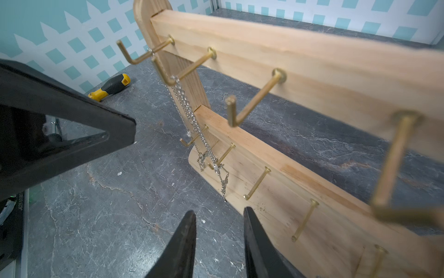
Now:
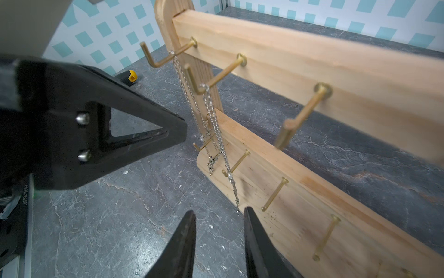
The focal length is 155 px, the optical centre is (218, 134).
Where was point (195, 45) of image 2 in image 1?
[172, 42]
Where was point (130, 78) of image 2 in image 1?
[123, 81]
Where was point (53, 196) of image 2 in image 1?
[49, 200]
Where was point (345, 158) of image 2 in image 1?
[332, 148]
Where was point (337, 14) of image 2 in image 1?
[323, 12]
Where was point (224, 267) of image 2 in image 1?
[216, 260]
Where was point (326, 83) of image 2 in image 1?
[280, 68]
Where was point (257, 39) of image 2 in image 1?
[222, 33]
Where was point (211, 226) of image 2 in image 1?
[204, 221]
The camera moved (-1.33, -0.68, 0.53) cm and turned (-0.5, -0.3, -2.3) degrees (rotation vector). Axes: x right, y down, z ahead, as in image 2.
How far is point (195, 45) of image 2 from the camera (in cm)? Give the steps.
In image 1: (172, 42)
Lens distortion: small, but non-square pixels can throw off triangulation
Estimated depth ~ 10.2 cm
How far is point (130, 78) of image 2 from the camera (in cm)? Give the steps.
In image 1: (123, 81)
Lens distortion: small
Corrected for the turn = (123, 81) rotated by (0.5, 0.3, 2.3) degrees = (126, 76)
Shift in x = 126 - 130 = -4 px, too small to triangulate
Estimated depth ~ 40.1 cm
